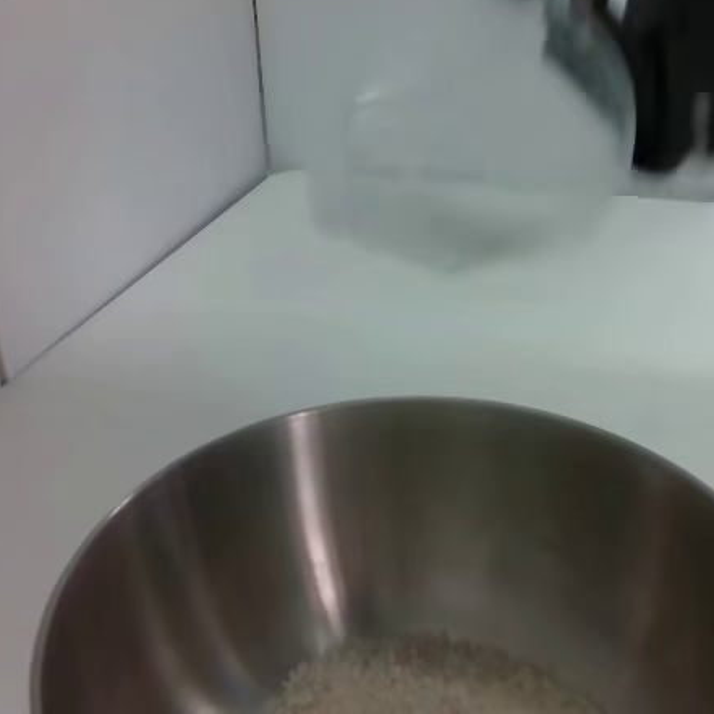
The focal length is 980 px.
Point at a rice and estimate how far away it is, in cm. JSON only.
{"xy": [420, 687], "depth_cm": 37.4}
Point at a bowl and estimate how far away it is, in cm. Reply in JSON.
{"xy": [348, 522], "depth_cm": 40.1}
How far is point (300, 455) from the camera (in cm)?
39.4
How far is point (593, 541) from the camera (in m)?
0.381
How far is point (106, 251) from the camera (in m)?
0.672
